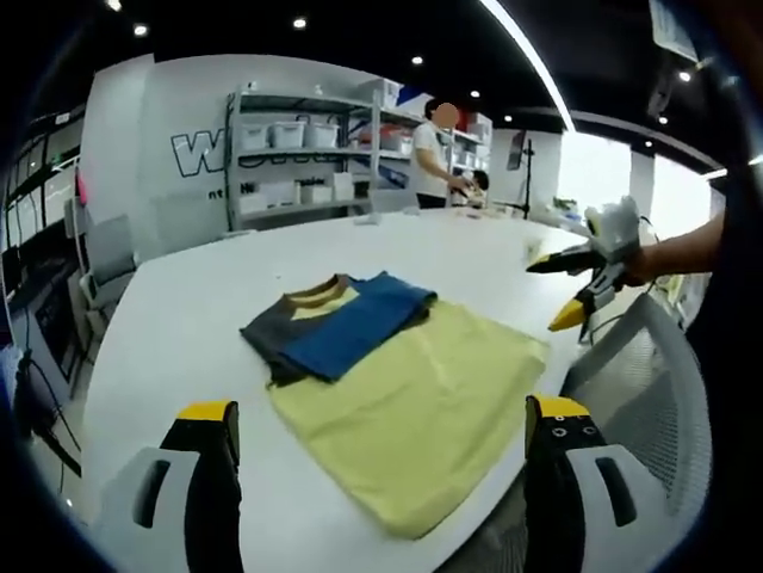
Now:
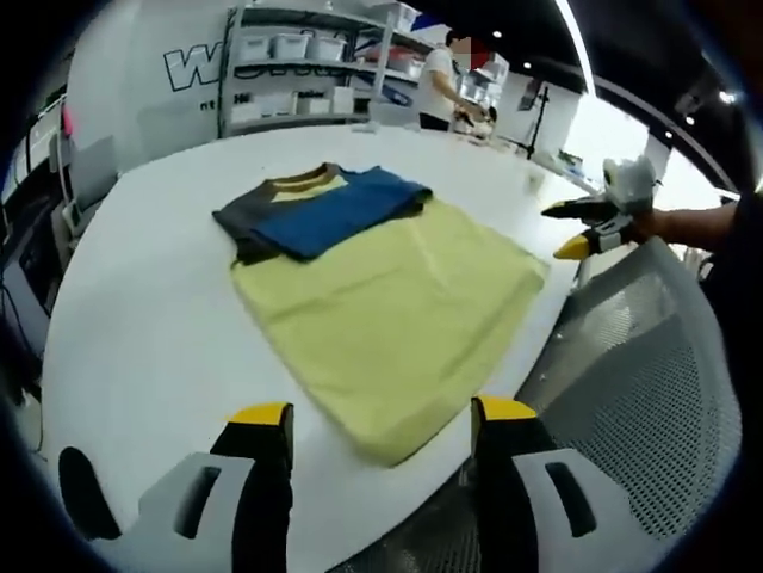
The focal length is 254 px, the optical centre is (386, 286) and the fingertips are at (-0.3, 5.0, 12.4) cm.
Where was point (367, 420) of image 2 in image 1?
[395, 509]
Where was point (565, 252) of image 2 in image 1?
[561, 322]
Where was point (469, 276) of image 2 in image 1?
[473, 377]
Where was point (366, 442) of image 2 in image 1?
[395, 524]
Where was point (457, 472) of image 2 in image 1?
[476, 531]
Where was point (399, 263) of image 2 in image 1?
[411, 377]
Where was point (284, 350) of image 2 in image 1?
[325, 461]
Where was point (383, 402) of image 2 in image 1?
[407, 495]
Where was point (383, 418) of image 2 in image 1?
[407, 506]
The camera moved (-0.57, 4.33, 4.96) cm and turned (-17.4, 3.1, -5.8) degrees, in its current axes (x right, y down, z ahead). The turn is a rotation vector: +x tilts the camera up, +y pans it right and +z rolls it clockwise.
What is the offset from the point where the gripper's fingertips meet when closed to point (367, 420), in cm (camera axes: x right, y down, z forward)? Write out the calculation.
Same point in image 1: (395, 509)
Lens distortion: too large to triangulate
Depth ≈ 14.6 cm
Right of the camera ≈ -1.2 cm
Down from the camera ≈ 8.6 cm
From the fingertips = (right, down, depth) - fingertips = (-1.2, 8.6, 14.6) - (-0.3, 5.0, 12.4) = (-0.9, 3.6, 2.2) cm
Between the fingers? no
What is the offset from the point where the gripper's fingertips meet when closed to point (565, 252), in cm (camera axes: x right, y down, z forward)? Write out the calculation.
Same point in image 1: (561, 322)
Lens distortion: too large to triangulate
Depth ≈ 24.2 cm
Right of the camera ≈ 21.0 cm
Down from the camera ≈ -4.0 cm
From the fingertips = (right, down, depth) - fingertips = (21.0, -4.0, 24.2) - (-0.3, 5.0, 12.4) = (21.3, -9.0, 11.8) cm
Between the fingers? no
